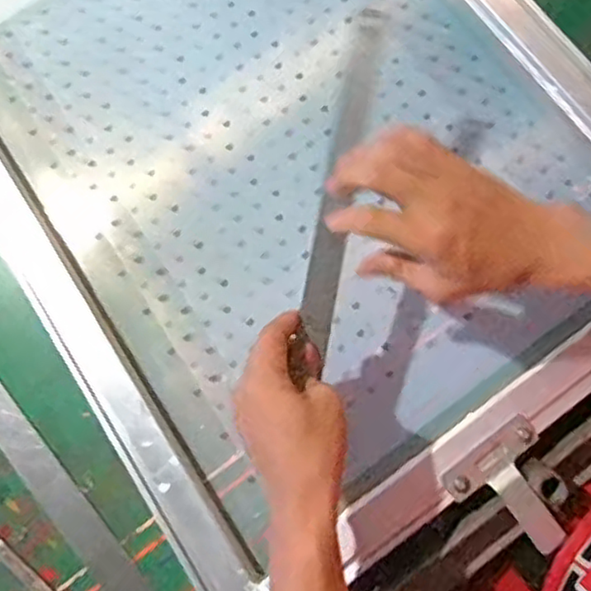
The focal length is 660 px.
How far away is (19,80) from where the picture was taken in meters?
0.647

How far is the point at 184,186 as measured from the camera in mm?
620

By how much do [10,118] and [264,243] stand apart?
0.284 metres

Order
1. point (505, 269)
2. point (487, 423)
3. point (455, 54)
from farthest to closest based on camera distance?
1. point (455, 54)
2. point (487, 423)
3. point (505, 269)

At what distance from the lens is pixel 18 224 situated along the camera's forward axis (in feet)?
1.995

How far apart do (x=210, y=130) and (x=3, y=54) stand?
23.1 cm

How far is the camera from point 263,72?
0.626 metres

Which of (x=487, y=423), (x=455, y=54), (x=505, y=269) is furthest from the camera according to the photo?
(x=455, y=54)

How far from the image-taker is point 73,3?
64.8cm

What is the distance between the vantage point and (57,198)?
2.050 ft

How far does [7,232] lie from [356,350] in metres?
0.331

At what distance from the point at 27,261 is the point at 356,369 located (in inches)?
12.10

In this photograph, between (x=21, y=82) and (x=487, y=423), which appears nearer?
(x=487, y=423)

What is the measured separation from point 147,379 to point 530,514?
33.2 cm

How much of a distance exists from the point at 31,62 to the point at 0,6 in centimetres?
7.4

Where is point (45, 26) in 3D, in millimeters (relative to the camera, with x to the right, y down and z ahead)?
(-255, -275, 649)

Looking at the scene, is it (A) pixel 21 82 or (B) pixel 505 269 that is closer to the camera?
(B) pixel 505 269

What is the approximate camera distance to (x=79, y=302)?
23.44 inches

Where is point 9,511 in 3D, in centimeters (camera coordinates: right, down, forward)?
(-24.0, 17.7, 60.1)

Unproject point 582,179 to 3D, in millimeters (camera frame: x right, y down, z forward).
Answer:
(263, -106, 585)

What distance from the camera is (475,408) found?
0.567 metres

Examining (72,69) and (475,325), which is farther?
(72,69)

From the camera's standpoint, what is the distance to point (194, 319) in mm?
607
